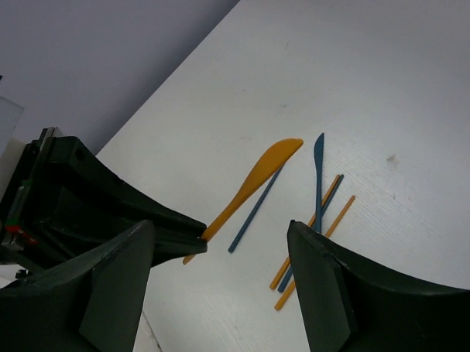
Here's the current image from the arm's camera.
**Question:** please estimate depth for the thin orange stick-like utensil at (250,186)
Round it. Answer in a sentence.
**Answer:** It's roughly 18 centimetres from the lens.

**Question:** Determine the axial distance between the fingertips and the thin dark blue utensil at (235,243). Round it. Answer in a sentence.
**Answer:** I'd say 16 centimetres.

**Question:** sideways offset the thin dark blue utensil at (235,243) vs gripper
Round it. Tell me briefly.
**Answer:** Best guess: 2 centimetres right.

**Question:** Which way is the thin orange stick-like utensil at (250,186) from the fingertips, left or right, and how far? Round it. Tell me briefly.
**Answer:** 2 centimetres right, more or less.

